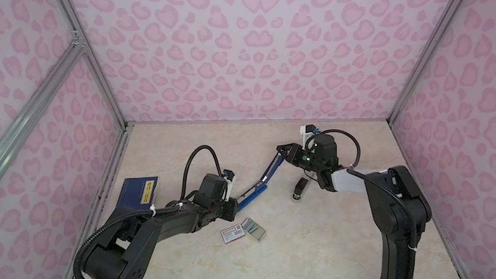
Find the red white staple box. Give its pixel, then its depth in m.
(230, 235), 0.899 m
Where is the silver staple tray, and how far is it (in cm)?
(248, 224), 92.7 cm
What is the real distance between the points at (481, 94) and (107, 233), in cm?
103.1
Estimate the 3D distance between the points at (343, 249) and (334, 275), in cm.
8.8
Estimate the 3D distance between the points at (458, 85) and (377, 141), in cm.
35.1
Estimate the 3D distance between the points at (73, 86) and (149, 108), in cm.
31.8
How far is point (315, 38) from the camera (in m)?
0.98
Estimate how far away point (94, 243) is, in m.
0.48
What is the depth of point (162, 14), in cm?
90.8
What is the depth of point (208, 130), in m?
1.21
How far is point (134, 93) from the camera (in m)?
1.14
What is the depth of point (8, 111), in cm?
68.2
